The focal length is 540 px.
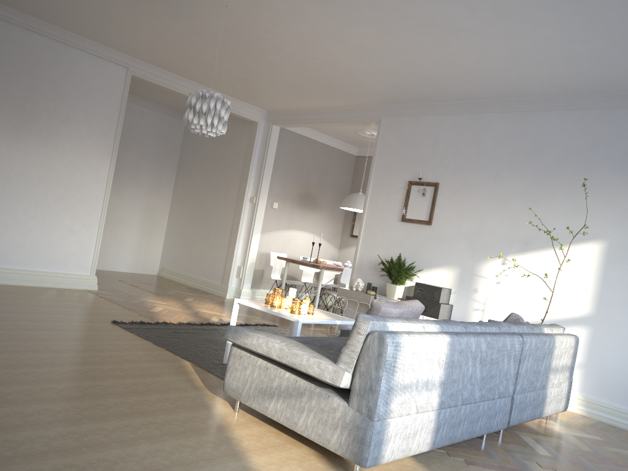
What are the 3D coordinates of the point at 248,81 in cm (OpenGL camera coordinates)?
(-78, 195, -652)

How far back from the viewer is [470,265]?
5531 millimetres

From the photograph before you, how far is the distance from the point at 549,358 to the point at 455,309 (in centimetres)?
179

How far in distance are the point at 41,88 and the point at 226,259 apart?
3.36m

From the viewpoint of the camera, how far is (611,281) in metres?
4.62

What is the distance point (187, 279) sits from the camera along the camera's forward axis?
864 centimetres

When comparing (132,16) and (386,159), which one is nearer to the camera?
(132,16)

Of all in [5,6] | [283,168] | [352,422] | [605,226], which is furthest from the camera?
[283,168]

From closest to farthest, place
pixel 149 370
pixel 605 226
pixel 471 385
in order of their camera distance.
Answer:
pixel 471 385
pixel 149 370
pixel 605 226

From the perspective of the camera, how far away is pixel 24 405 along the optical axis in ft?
8.67

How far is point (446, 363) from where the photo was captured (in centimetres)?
277

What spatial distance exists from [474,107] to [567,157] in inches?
44.6

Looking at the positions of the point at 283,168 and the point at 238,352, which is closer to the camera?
the point at 238,352

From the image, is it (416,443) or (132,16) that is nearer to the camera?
(416,443)

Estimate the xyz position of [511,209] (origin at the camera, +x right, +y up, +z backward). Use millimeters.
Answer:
(1928, 338, -5302)

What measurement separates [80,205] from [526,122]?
194 inches

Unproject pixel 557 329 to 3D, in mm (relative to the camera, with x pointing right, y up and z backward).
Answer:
(1871, -652, -4175)

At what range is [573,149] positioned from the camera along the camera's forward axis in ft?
16.3

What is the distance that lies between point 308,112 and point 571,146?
139 inches

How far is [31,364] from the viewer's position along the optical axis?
10.8 feet

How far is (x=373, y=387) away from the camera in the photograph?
94.6 inches

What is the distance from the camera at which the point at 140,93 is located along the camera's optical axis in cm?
828

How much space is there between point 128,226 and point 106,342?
502 centimetres
